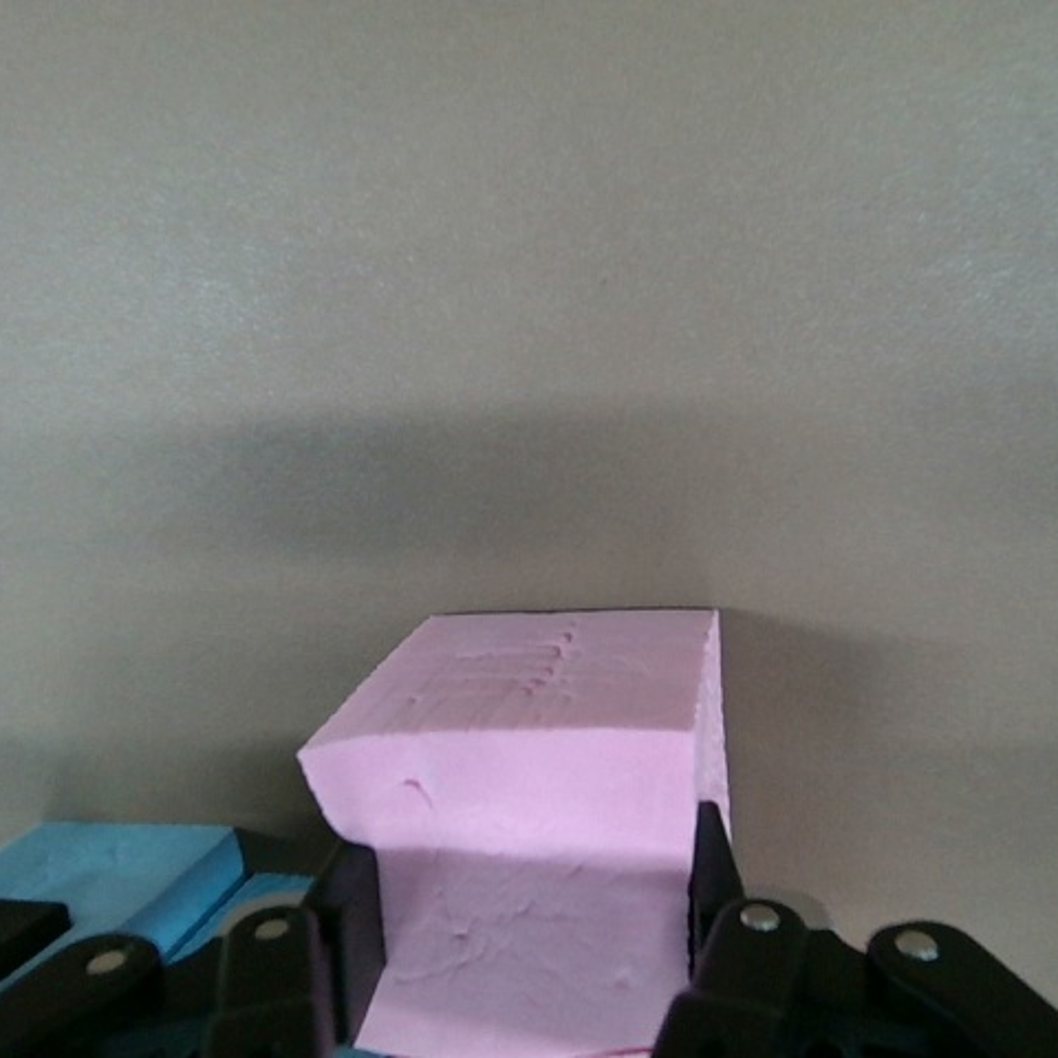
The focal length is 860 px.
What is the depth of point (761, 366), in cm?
16.8
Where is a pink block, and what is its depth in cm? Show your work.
Position in the image: (523, 761)
Edges: (354, 841), (693, 830)
Span in pixels = sqrt((693 - 354)**2 + (841 - 830)**2) = 339 px
Real span ~ 5.4 cm
Distance from the camera = focal length * real span / span in pixels = 860 * 5.4 / 339 = 13.7 cm
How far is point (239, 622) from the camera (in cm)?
20.3
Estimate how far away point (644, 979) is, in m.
0.13
